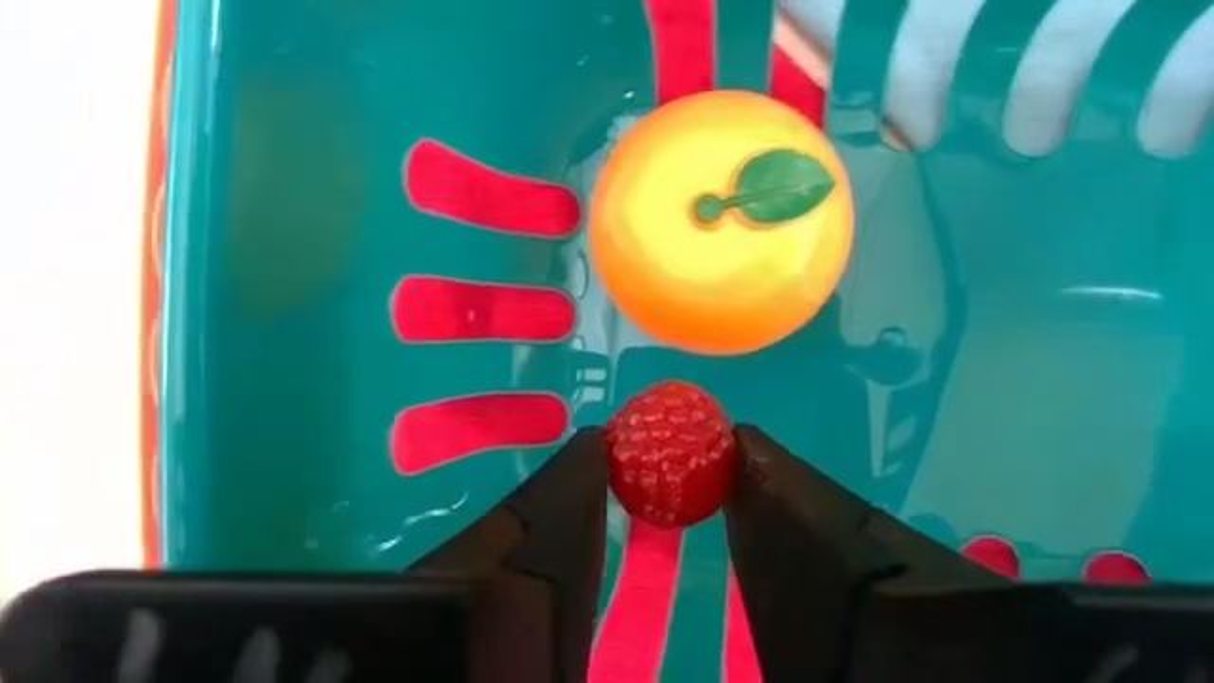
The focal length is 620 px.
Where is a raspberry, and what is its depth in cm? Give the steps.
Location: (668, 452)
Edge pixels: (662, 384), (681, 525)
Size in pixels = sqrt((681 - 662)^2 + (525 - 384)^2) = 142 px
True size: about 2.3 cm
Depth = focal length * true size / size in pixels = 620 * 2.3 / 142 = 10.0 cm
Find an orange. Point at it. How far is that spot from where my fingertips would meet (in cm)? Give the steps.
Where the fingertips would meet: pixel (669, 456), depth: about 11.0 cm
Orange: pixel (717, 224), depth: about 10.6 cm
Forward = object depth - fingertip depth = 10.6 - 11.0 = -0.4 cm
Right of the fingertips: about 0.8 cm
Down from the fingertips: about -4.0 cm
Straight-line distance = sqrt(forward^2 + right^2 + down^2) = sqrt((-0.4)^2 + 0.8^2 + (-4.0)^2) = 4.1 cm
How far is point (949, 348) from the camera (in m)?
0.145
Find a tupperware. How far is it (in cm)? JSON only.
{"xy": [266, 302], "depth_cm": 9.1}
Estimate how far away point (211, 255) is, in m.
0.083
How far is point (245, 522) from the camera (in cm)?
8.9
